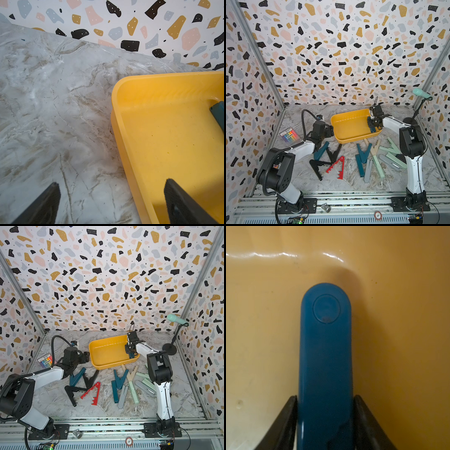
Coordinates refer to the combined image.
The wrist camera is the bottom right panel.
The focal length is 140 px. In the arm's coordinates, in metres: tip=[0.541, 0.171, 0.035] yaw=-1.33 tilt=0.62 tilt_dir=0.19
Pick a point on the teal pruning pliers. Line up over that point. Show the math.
Teal pruning pliers: at (325, 351)
Spot straight below the gripper: (326, 404)
Error right in the image ≈ -0.001 m
Error up in the image ≈ 0.033 m
Image right, in the arm's axes = (cos(yaw), sin(yaw)) = (cos(-1.33), sin(-1.33)) = (0.238, -0.971)
Image up, in the arm's axes = (-sin(yaw), cos(yaw)) = (0.971, 0.238)
Move = error right × image right + error up × image up = -0.001 × (0.238, -0.971) + 0.033 × (0.971, 0.238) = (0.032, 0.009) m
Target = tip + move = (0.541, 0.171) + (0.032, 0.009) = (0.573, 0.180) m
Distance to move = √(0.032² + 0.009²) = 0.033 m
Lined up to begin with (within 0.02 m)? 0.033 ≥ 0.02, so no
